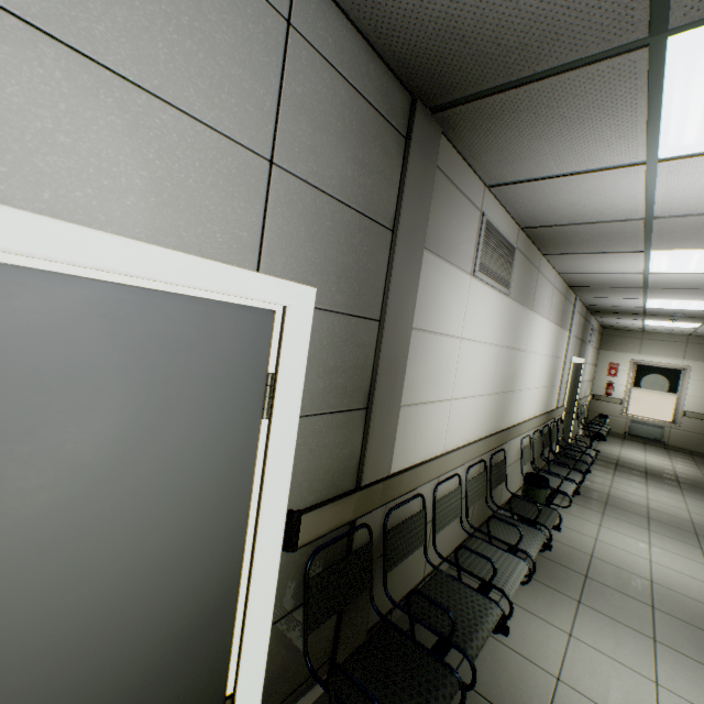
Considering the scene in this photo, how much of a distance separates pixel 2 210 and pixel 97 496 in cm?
75

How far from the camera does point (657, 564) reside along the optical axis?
3826 millimetres

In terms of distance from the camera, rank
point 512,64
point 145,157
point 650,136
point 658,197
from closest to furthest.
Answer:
point 145,157 → point 512,64 → point 650,136 → point 658,197

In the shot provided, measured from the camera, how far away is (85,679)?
103cm

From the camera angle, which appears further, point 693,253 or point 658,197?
point 693,253

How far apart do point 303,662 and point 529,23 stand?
3069 millimetres

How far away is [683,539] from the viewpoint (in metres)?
4.52

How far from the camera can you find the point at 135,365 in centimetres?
102

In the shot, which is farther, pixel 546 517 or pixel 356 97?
pixel 546 517

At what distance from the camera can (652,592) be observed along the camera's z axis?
333 centimetres

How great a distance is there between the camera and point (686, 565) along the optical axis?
3.89 m

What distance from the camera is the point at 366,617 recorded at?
7.28ft

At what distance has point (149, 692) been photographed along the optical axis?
1.19m

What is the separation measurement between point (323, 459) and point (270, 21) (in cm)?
175

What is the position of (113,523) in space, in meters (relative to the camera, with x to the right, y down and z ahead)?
(-0.70, 0.50, 1.03)

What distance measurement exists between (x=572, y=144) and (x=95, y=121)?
2.34 metres

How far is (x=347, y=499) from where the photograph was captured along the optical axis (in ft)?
6.07

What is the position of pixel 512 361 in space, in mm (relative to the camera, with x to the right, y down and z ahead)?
(1816, 106, 3994)

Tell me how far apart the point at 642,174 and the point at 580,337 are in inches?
253

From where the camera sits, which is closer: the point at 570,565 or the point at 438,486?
the point at 438,486

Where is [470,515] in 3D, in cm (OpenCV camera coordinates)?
(122, 168, 363)

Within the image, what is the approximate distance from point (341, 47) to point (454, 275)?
5.02ft

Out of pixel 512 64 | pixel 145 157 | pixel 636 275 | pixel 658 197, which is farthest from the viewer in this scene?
pixel 636 275
